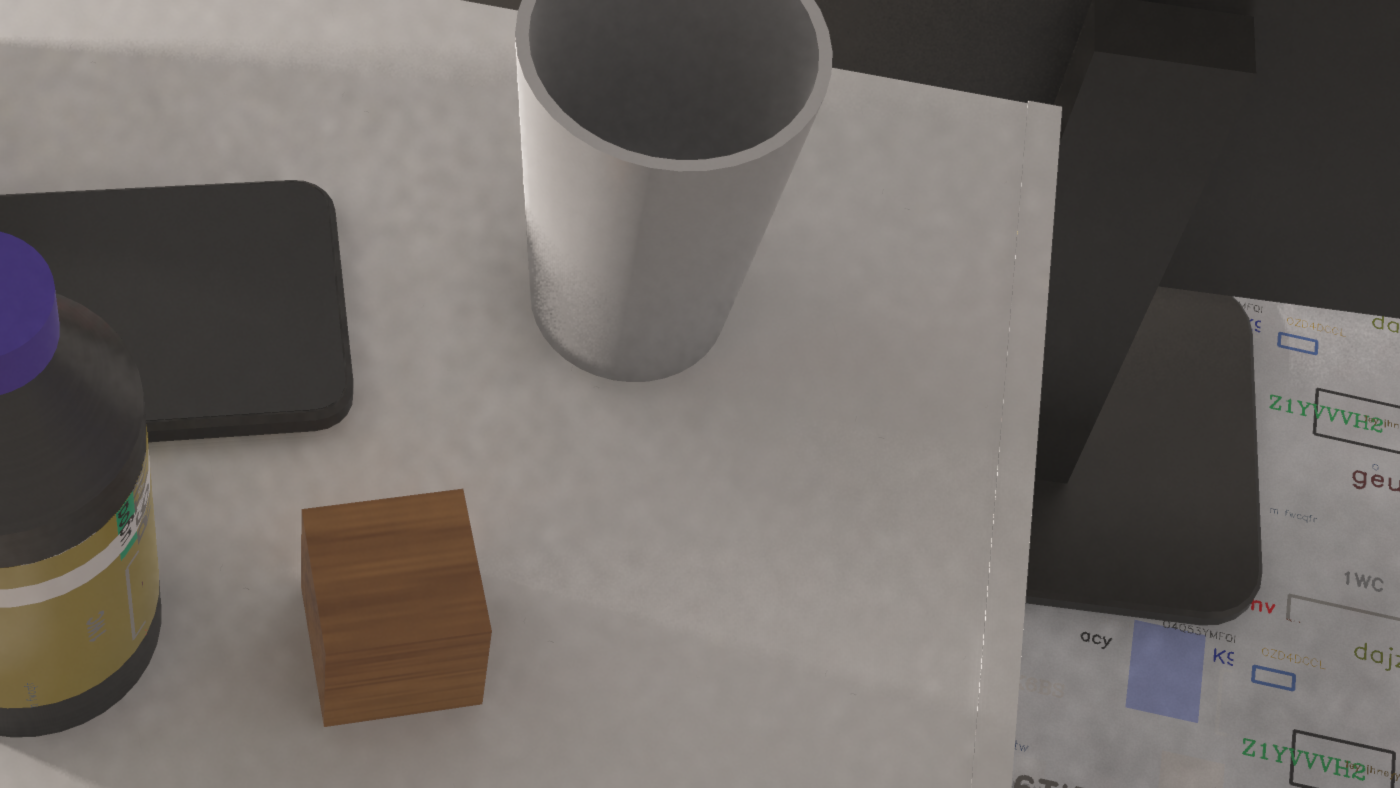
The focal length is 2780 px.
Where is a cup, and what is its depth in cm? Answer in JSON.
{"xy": [641, 221], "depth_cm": 61.5}
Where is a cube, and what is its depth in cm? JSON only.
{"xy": [394, 607], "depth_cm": 60.3}
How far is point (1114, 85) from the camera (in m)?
0.94
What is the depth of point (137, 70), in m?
0.72
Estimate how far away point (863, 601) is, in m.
0.66
